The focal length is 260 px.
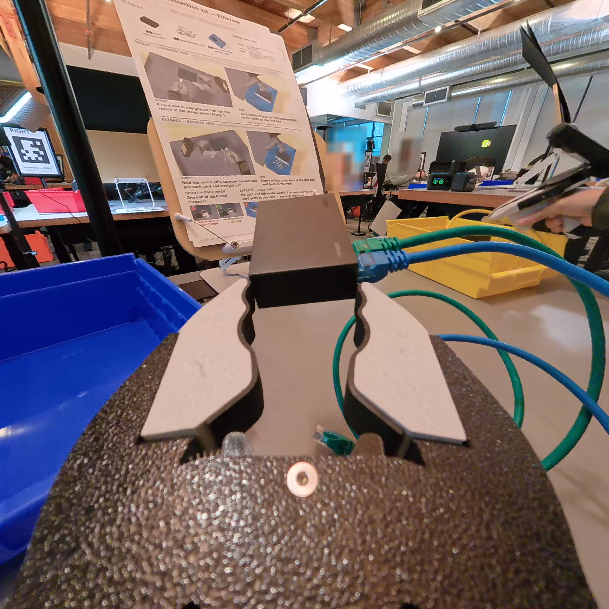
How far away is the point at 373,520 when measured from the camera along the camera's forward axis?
44 mm

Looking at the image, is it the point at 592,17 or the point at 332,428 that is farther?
the point at 592,17

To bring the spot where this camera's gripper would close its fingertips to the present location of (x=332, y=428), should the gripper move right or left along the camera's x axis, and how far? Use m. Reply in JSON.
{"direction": "right", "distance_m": 0.026}

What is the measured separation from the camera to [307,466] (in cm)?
5.1

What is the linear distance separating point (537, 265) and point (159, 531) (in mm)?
670

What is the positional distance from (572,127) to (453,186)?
43.1cm

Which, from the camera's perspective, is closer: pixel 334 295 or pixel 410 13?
pixel 334 295

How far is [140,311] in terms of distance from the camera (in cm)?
39.8

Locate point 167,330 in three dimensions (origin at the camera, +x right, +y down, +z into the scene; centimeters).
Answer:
(-16.6, 3.2, 31.0)

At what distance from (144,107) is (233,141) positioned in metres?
1.195

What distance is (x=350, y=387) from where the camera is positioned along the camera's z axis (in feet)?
0.236

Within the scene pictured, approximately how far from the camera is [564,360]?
1.057ft

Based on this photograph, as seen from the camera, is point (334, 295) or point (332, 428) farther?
point (332, 428)

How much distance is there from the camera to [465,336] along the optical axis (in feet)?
0.675

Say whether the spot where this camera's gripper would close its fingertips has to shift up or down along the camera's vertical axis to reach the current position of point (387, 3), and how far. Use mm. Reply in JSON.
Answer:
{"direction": "up", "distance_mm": 4684}

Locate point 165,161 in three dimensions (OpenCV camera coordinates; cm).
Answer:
(-20.6, -21.2, 37.8)

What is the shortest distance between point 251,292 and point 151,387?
6.1 centimetres

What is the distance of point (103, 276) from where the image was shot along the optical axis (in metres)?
0.356

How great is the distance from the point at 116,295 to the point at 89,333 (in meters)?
0.064

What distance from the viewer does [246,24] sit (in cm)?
50.1

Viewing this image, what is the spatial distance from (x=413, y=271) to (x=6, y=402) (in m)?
0.683

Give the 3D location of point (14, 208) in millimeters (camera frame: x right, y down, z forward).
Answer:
(-1718, -570, 1514)

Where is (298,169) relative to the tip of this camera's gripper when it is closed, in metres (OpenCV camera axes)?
(-0.012, -0.255, 0.359)

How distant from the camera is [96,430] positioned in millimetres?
61

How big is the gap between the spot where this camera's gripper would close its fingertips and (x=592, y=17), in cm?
639.6

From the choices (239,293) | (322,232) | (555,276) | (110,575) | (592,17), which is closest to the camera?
(110,575)

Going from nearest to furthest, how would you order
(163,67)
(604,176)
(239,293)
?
(239,293) < (163,67) < (604,176)
